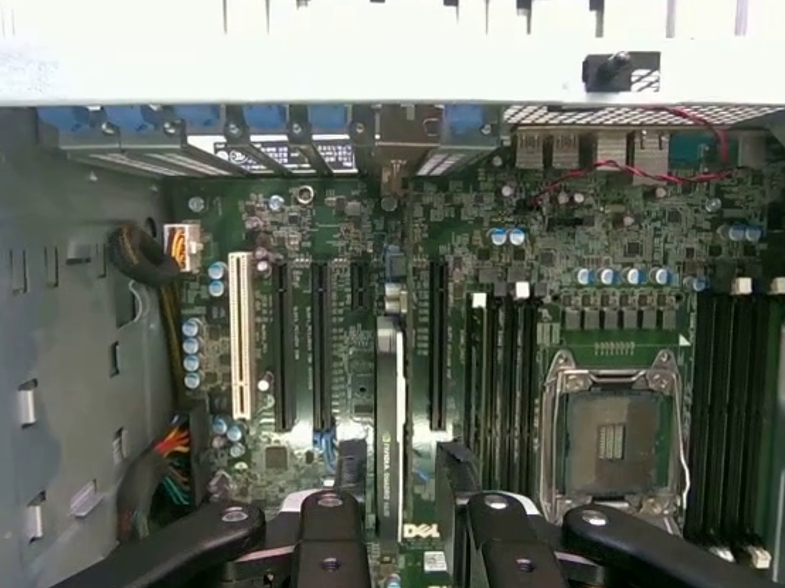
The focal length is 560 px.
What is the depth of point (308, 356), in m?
0.296
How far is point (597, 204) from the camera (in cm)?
29.1
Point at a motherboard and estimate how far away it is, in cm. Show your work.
Location: (506, 305)
Edges: (183, 386), (746, 358)
Apparent size = sqrt((746 - 183)^2 + (386 - 358)^2) = 564 px
Real size: about 29.9 cm
Distance from the camera = focal length * real size / apparent size = 560 * 29.9 / 564 = 29.7 cm
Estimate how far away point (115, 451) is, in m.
0.237
